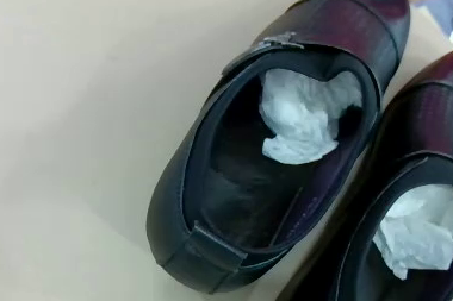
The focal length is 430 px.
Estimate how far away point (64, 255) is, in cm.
24.8
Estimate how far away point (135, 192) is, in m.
0.261
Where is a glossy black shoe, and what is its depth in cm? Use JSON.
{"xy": [230, 208], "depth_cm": 23.2}
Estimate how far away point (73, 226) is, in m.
0.252
